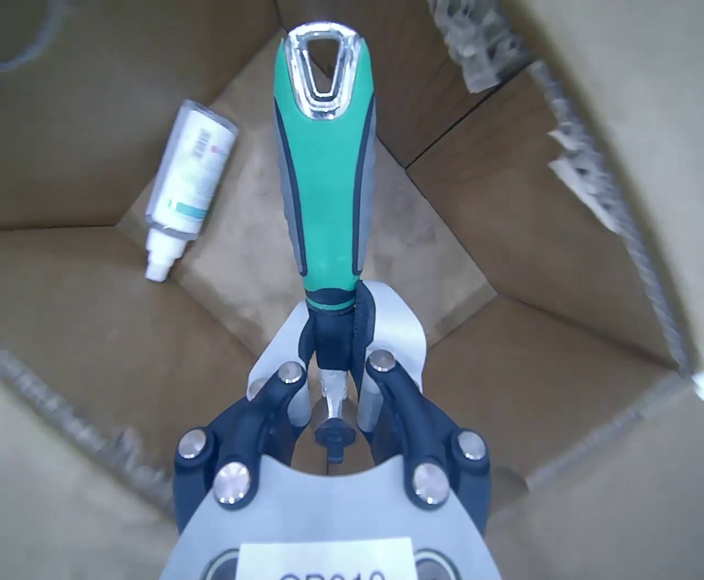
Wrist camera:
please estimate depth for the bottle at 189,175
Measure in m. 0.198 metres from the camera.
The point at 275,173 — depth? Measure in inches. About 8.8 inches.
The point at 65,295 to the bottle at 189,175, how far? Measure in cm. Roughly 12.0 centimetres in a straight line.
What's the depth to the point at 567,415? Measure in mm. The point at 567,415 sits about 135 millimetres away.
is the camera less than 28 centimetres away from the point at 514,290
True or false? true
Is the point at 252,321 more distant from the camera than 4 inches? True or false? true
